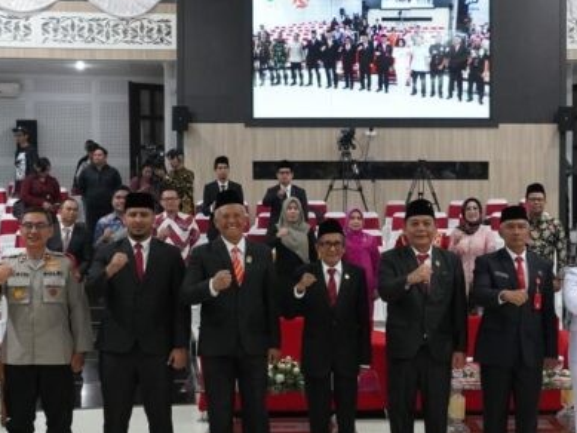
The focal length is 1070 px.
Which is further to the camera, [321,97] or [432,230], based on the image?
[321,97]

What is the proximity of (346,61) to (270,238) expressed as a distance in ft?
26.9

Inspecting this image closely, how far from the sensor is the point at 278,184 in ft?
44.5

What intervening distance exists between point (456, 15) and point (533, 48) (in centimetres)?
111

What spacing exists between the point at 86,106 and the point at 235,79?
4.20 m

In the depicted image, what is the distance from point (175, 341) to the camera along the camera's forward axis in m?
5.71

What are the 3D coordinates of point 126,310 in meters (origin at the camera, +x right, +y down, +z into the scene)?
(-0.84, 0.49, 5.64)

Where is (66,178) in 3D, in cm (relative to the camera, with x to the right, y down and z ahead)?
(-361, -61, 1774)

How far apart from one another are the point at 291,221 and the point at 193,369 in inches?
123

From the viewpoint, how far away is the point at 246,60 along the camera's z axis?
14.3 m

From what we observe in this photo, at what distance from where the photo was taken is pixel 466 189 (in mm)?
14147

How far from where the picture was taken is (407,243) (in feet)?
18.8

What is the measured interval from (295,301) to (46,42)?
9.33m

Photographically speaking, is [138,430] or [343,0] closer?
[138,430]

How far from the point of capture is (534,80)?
1406 cm

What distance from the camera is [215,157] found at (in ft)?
47.1

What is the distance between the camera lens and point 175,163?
12.2 metres

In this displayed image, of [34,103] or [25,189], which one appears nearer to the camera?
[25,189]

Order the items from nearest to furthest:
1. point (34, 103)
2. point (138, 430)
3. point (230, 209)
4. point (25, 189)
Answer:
point (230, 209)
point (138, 430)
point (25, 189)
point (34, 103)

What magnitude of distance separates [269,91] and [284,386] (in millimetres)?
8155

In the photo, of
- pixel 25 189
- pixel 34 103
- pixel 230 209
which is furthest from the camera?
pixel 34 103

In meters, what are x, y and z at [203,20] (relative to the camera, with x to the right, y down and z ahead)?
(-1.10, -2.59, 14.24)

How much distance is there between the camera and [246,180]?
14.4m
